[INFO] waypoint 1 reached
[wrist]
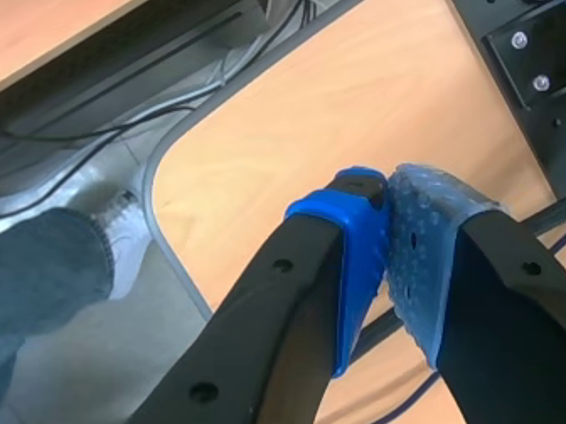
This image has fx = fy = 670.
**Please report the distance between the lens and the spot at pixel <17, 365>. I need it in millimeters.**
1316 mm.

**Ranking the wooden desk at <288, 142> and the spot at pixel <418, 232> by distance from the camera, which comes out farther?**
The wooden desk at <288, 142> is the more distant one.

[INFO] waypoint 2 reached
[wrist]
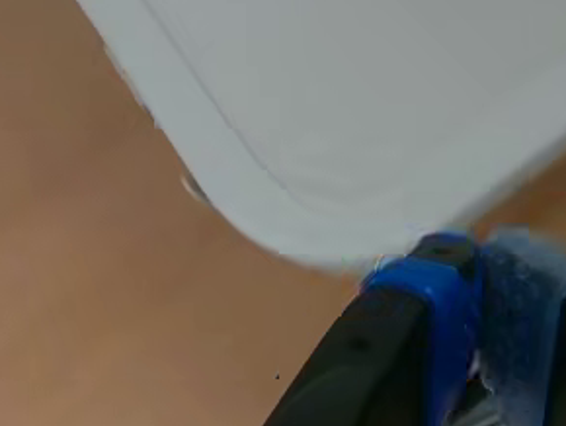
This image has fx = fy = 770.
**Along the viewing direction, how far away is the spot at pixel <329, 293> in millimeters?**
About 495 mm.

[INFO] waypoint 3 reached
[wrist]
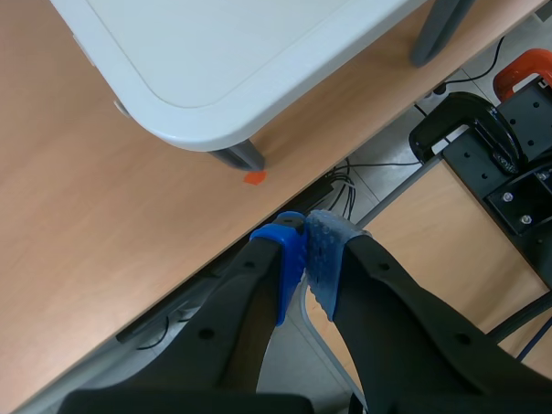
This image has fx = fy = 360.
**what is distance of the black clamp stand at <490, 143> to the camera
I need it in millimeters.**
Depth: 397 mm.

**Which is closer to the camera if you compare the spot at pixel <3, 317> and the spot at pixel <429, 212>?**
The spot at pixel <429, 212> is closer.

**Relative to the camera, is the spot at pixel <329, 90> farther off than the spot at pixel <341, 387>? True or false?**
false

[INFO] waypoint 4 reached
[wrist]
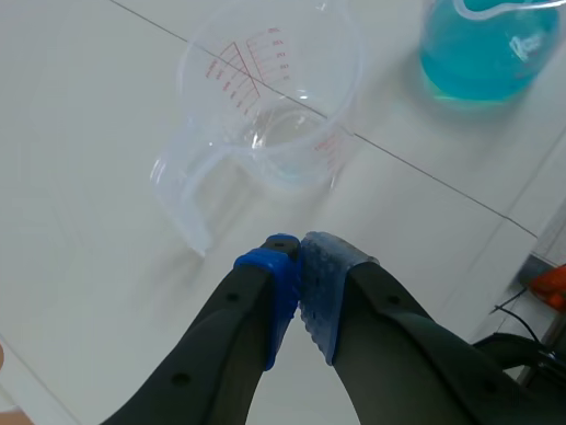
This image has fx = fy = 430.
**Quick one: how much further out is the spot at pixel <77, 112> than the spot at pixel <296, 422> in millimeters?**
The spot at pixel <77, 112> is farther by 105 mm.

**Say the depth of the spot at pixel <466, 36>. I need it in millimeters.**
The camera is 238 mm from the spot at pixel <466, 36>.

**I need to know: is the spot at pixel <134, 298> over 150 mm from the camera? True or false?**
true

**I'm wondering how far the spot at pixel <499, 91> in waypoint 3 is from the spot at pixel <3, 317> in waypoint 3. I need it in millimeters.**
~755 mm

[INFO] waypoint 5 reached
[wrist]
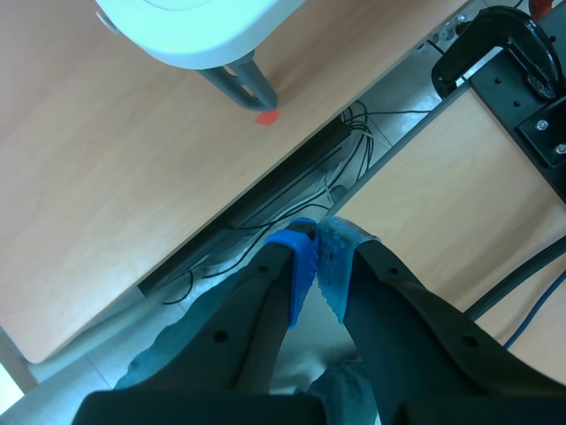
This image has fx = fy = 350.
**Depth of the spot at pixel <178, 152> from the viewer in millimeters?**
Depth: 448 mm.

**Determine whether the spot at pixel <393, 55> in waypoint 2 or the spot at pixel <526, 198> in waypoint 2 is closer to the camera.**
The spot at pixel <393, 55> in waypoint 2 is closer.

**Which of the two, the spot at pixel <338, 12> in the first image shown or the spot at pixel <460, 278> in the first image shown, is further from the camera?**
The spot at pixel <338, 12> in the first image shown is deeper.

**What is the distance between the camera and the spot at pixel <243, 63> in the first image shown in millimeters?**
1132 mm, roughly.

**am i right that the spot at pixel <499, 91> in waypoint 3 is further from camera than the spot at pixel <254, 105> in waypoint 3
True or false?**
true

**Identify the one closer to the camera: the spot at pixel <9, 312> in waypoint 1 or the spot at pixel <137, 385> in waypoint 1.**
The spot at pixel <9, 312> in waypoint 1 is in front.

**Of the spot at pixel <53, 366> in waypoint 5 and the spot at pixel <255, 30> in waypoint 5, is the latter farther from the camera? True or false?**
false

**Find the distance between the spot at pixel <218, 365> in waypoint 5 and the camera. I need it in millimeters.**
61 mm or so.

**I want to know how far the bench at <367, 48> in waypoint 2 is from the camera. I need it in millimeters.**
Approximately 262 mm.

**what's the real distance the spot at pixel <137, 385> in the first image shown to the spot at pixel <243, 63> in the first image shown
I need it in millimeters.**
They're about 662 mm apart.

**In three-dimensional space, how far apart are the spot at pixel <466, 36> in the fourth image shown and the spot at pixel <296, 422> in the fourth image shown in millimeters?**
It comes to 230 mm.

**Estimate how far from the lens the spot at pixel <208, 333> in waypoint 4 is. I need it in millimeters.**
78 mm, roughly.

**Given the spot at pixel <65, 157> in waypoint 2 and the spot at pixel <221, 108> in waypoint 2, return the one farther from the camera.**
The spot at pixel <65, 157> in waypoint 2, it's more distant.

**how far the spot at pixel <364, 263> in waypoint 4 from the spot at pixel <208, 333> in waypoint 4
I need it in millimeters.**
Roughly 45 mm in a straight line.

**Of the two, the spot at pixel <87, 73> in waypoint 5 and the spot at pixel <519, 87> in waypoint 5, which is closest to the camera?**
Should be the spot at pixel <519, 87> in waypoint 5.

